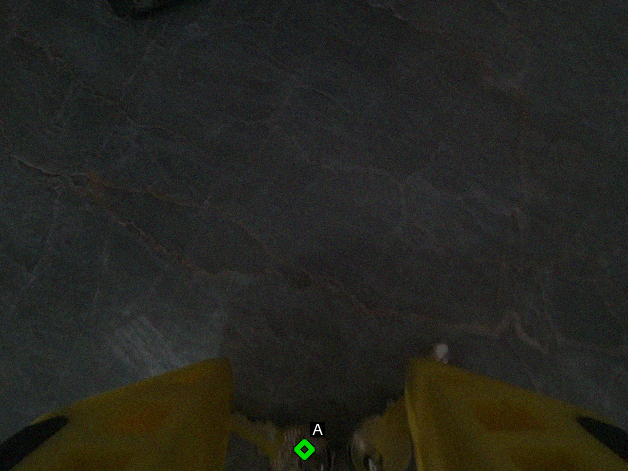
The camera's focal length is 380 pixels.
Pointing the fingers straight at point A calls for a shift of 0 cm to the left and 2 cm down.
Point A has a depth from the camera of 10 cm.
